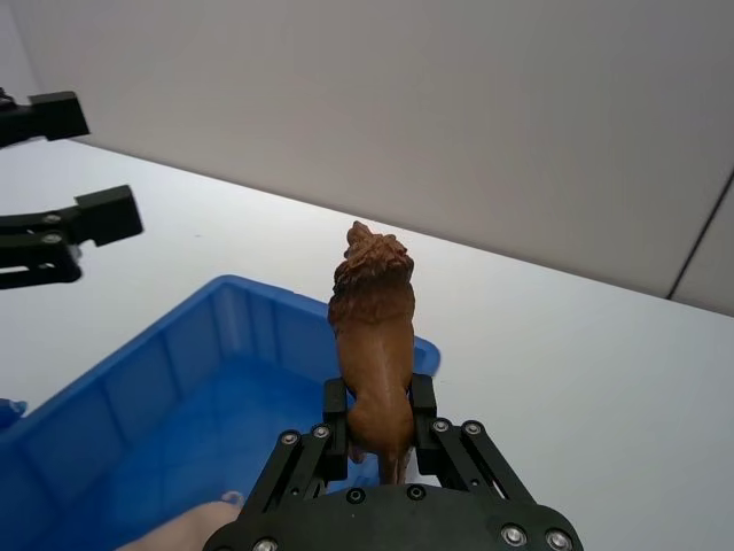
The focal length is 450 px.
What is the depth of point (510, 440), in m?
0.319
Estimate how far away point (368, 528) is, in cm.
10.3
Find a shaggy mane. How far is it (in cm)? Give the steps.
Location: (375, 262)
Edges: (371, 233), (371, 321)
Size in pixels = 321 - 233 = 88 px
Actual size ≈ 3.3 cm
Depth = focal length × actual size / size in pixels = 450 × 3.3 / 88 = 16.9 cm
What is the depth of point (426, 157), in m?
0.502
